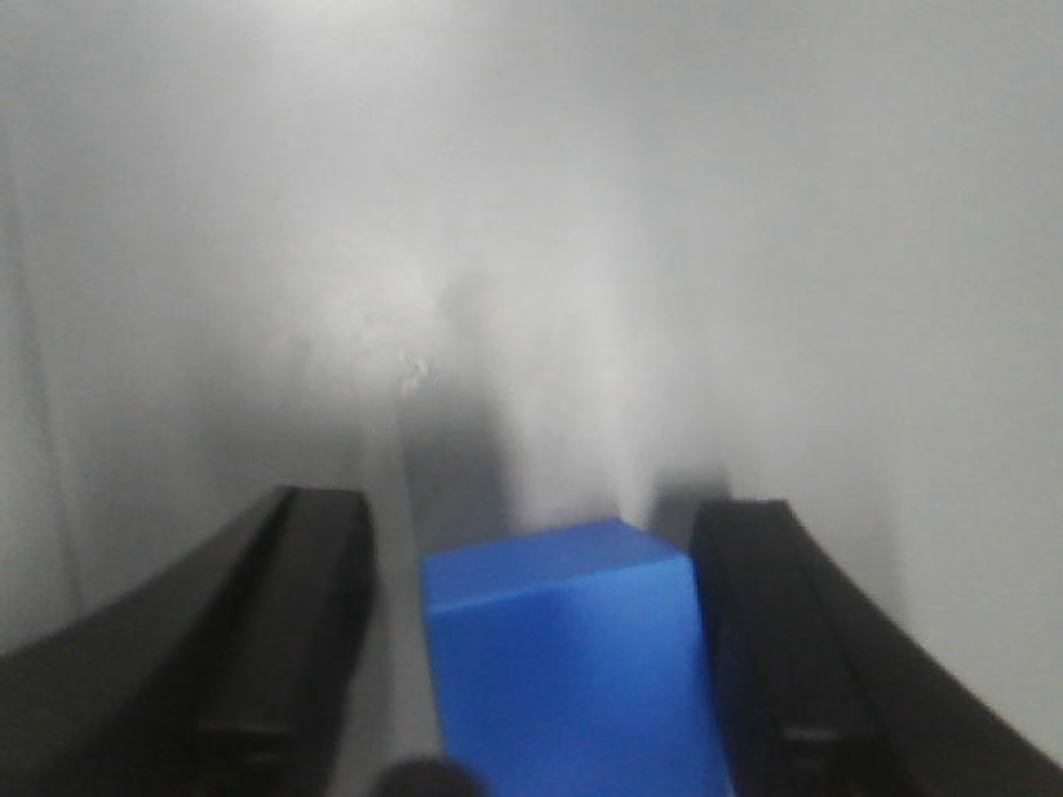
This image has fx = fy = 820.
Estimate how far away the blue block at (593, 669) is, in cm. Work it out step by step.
Real size ≈ 3.3 cm
Endpoints: (435, 696), (703, 652)
Size in the image = √((703 - 435)² + (696 - 652)²) = 272 px
Distance from the camera = focal length · real size / size in the image = 820 · 3.3 / 272 = 9.9 cm
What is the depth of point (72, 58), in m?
0.125
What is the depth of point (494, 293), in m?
0.132
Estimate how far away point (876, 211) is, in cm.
14.5
